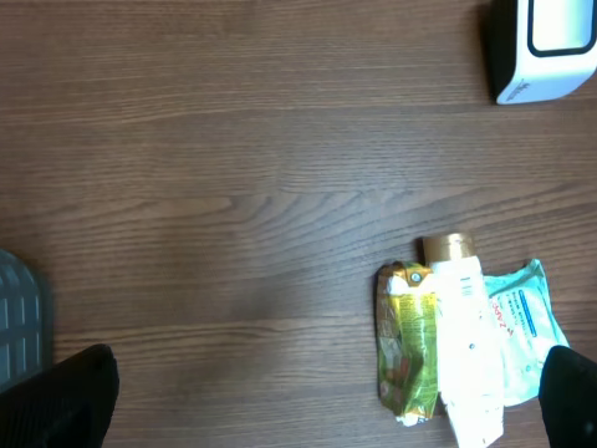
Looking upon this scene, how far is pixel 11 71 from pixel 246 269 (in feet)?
1.000

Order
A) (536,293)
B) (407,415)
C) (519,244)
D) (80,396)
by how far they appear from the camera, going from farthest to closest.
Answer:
(519,244)
(536,293)
(407,415)
(80,396)

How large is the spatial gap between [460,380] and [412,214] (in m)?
0.166

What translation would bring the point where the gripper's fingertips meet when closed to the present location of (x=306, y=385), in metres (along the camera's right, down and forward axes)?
(0.003, 0.124, 0.300)

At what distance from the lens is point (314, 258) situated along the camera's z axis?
407 millimetres

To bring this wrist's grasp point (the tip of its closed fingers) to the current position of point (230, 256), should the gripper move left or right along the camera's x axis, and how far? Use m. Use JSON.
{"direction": "left", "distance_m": 0.071}

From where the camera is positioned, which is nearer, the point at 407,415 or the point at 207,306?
the point at 407,415

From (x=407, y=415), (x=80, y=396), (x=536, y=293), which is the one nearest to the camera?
(x=80, y=396)

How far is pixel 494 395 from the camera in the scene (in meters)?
0.369

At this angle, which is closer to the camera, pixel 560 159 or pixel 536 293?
pixel 536 293

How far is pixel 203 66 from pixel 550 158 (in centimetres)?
38.5

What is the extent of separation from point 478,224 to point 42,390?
41.6 centimetres

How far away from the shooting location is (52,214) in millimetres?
403

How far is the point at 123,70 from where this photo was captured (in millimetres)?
419

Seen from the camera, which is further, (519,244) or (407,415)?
(519,244)

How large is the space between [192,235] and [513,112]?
36.6 cm

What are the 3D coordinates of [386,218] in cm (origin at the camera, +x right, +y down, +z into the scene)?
(9.1, -0.6, 41.3)

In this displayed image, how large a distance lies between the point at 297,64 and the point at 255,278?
0.743ft

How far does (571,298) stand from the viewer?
16.19 inches

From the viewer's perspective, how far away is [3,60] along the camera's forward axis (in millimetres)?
416

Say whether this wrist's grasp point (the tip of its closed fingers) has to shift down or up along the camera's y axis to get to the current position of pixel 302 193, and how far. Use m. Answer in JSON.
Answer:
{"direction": "up", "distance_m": 0.065}

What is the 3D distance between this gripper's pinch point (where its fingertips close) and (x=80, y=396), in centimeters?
5.0

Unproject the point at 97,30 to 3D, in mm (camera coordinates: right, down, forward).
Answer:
(-204, -197, 422)

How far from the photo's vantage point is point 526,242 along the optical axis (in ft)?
1.363

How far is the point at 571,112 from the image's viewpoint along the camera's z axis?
43.1 cm

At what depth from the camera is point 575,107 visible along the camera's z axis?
43.2 cm

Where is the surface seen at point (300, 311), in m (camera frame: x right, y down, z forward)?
(0.002, 0.087, 0.401)
